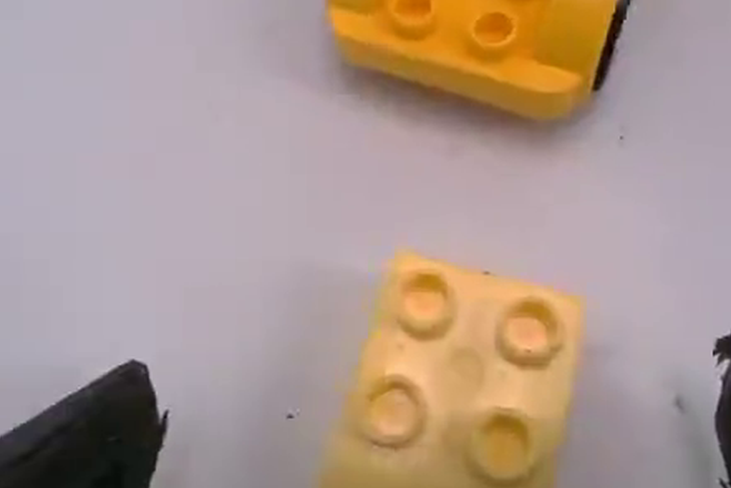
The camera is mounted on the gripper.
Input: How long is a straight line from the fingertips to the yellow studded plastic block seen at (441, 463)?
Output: approximately 0.5 in
